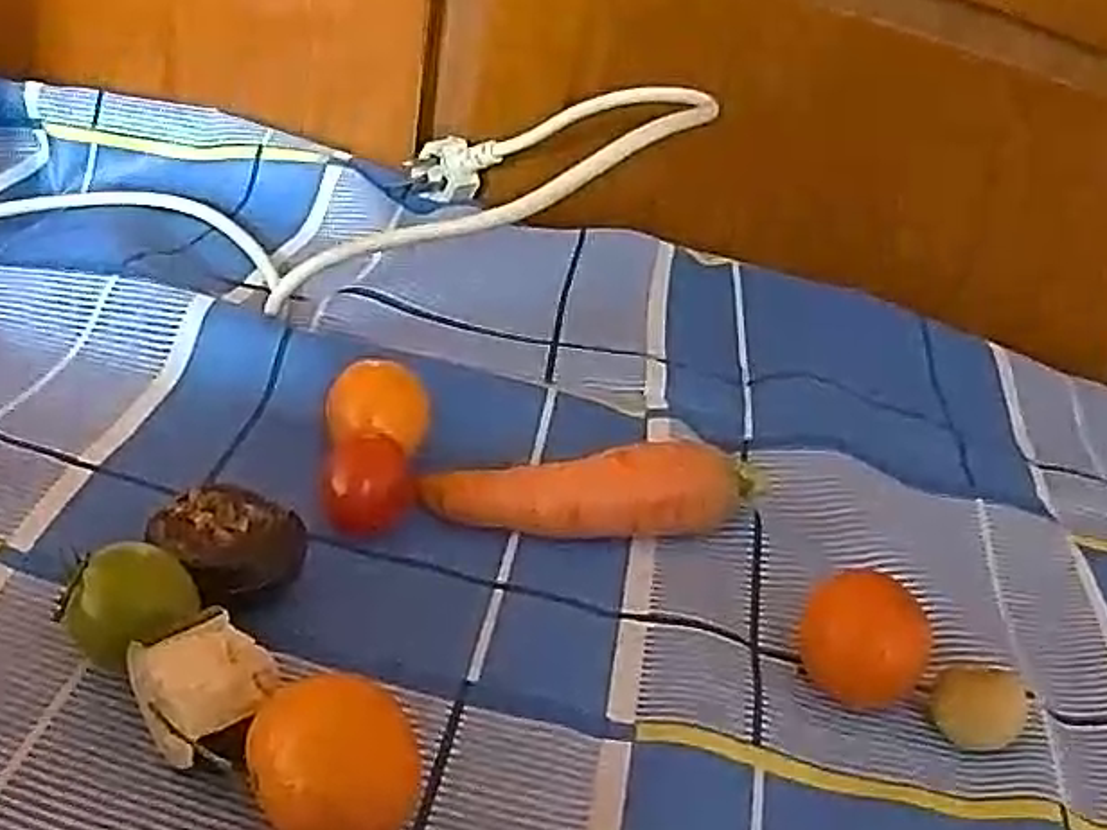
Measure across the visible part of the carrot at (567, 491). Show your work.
True size ≈ 10.4 cm
Edge pixels: (419, 496), (752, 485)
Apparent size = sqrt((752 - 419)^2 + (496 - 485)^2) = 333 px
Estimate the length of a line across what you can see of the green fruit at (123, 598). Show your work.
True size ≈ 3.2 cm
Edge pixels: (69, 634), (179, 562)
Apparent size = sqrt((179 - 69)^2 + (634 - 562)^2) = 131 px
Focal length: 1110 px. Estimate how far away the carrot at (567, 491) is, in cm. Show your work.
Depth = focal length * true size / apparent size = 1110 * 10.4 / 333 = 34.7 cm
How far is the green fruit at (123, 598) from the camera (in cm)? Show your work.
Depth = focal length * true size / apparent size = 1110 * 3.2 / 131 = 27.1 cm
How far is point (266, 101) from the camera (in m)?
0.514
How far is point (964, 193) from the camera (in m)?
0.472
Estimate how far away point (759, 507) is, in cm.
36.0
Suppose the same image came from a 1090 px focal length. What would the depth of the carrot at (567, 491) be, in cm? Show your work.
Depth = focal length * true size / apparent size = 1090 * 10.4 / 333 = 34.0 cm
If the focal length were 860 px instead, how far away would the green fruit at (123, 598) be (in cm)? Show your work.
Depth = focal length * true size / apparent size = 860 * 3.2 / 131 = 21.0 cm
